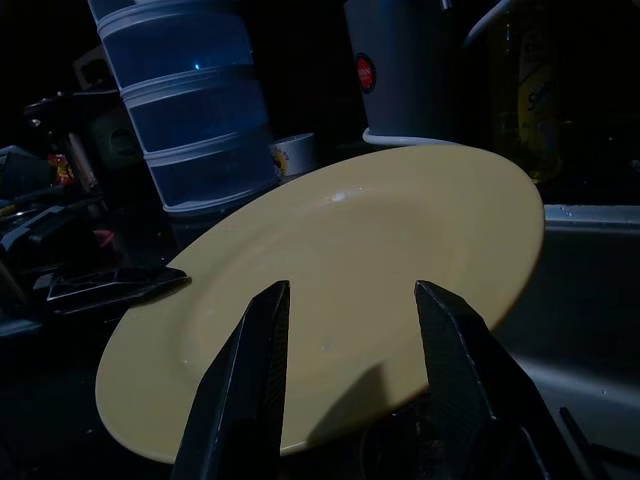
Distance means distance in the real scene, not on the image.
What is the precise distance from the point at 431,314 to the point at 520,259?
51mm

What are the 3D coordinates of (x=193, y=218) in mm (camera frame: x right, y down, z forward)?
(-216, -17, 686)

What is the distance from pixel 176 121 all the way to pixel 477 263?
0.61m

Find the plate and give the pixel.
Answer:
(340,291)

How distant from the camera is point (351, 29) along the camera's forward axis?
487mm

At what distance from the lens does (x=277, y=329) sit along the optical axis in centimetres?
8.5

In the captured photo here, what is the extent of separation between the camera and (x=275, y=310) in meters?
0.09

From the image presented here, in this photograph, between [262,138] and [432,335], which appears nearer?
[432,335]

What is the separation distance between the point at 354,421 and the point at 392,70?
430 mm

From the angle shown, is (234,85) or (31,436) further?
(234,85)

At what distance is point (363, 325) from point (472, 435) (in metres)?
0.09

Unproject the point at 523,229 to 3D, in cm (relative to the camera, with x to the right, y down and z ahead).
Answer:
(7.2, 0.0, 14.4)

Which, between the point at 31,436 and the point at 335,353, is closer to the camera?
the point at 335,353

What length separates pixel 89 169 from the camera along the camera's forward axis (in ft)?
2.93

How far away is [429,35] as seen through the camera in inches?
17.41

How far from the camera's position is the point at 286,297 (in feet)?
0.33

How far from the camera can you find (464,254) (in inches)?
6.19

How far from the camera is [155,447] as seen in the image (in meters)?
0.13
